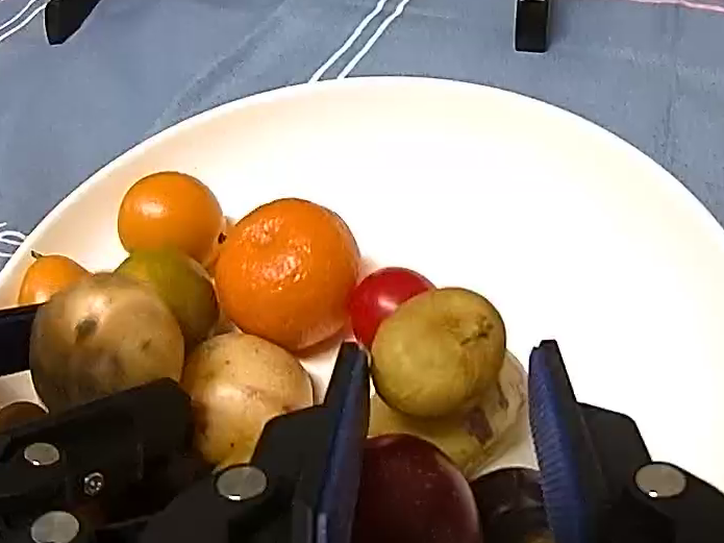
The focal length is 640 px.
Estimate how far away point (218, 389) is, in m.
0.152
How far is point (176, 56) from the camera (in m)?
0.331
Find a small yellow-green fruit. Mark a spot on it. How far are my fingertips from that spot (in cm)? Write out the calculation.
Where the fingertips would meet: at (458, 375), depth ≈ 12.9 cm
Small yellow-green fruit: at (440, 351), depth ≈ 14.3 cm
Forward = object depth − fingertip depth = 14.3 − 12.9 = 1.4 cm
Right of the fingertips ≈ -0.4 cm
Down from the fingertips ≈ -0.2 cm
Distance = √(forward² + right² + down²) = √(1.4² + (-0.4)² + (-0.2)²) = 1.5 cm
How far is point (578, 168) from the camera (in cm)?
21.6
